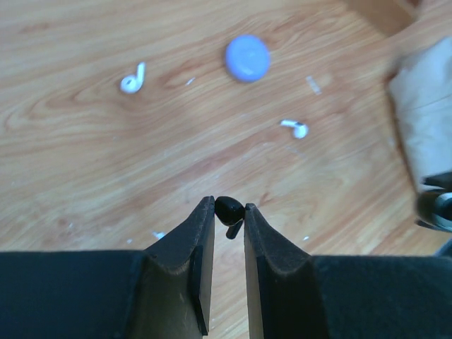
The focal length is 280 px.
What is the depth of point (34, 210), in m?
0.229
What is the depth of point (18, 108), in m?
0.230
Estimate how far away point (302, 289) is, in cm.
3.7
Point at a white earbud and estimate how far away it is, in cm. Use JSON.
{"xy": [132, 82], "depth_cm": 25.9}
